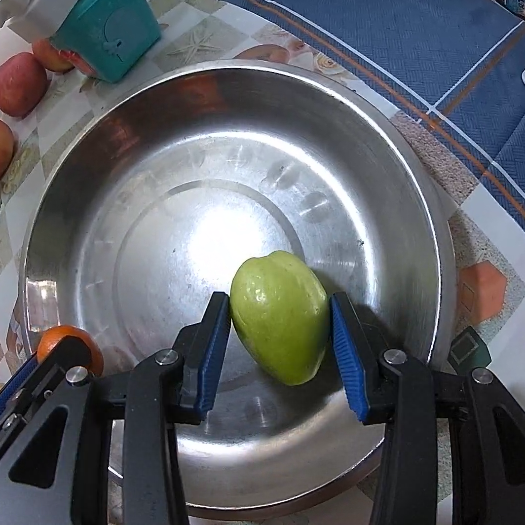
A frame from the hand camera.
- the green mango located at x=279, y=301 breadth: 3.7 centimeters
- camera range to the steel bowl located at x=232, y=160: 16.8 centimeters
